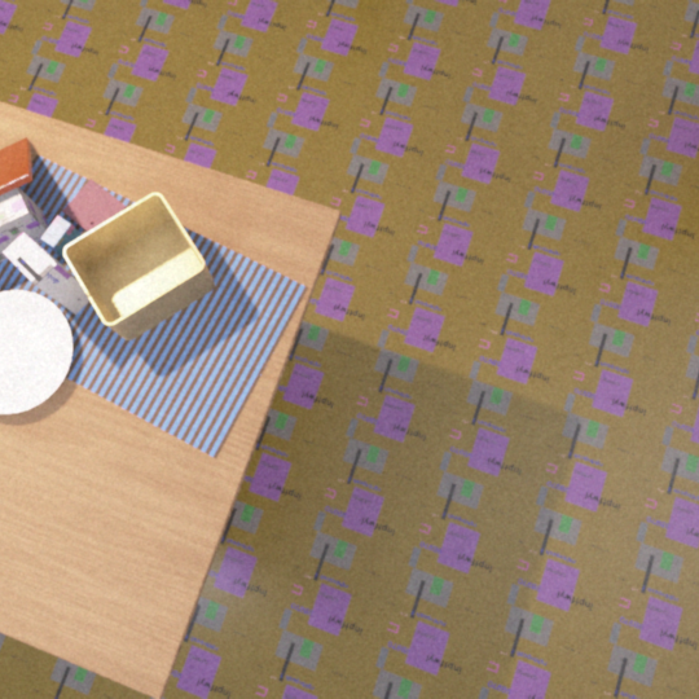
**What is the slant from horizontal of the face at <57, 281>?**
90 degrees

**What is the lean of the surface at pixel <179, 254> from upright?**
90 degrees

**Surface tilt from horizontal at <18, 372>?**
0 degrees

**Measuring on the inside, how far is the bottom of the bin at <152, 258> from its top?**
100 millimeters

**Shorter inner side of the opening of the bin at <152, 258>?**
136 millimeters

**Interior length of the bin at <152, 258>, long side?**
162 millimeters

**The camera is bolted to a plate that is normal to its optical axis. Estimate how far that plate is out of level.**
12 degrees

